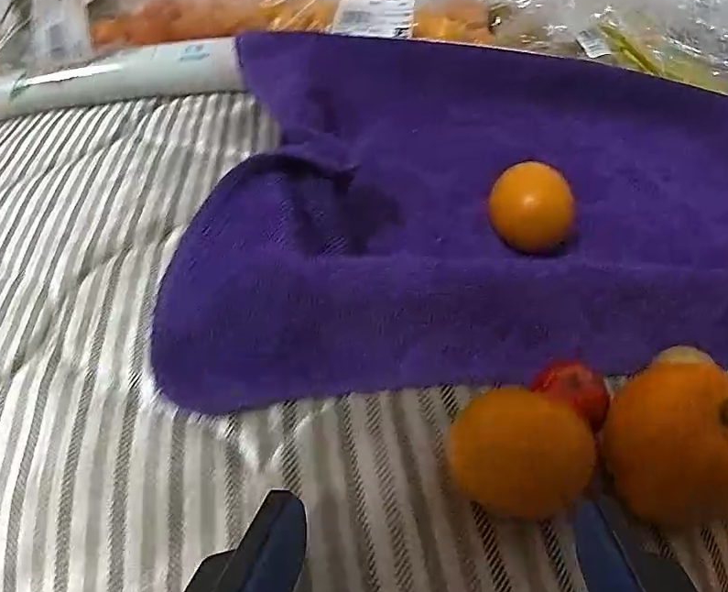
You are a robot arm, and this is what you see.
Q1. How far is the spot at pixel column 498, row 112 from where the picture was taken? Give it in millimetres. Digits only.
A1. 302

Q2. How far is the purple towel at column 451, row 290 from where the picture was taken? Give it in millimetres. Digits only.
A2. 145

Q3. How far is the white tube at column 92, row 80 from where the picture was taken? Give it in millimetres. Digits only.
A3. 296

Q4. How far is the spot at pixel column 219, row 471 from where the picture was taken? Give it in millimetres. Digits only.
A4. 142

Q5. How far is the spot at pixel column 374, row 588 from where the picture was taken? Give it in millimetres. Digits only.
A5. 119

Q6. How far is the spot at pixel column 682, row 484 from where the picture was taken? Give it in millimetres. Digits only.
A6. 113

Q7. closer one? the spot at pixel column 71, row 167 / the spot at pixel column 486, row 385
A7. spot at pixel column 486, row 385

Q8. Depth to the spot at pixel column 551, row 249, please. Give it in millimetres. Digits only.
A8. 203

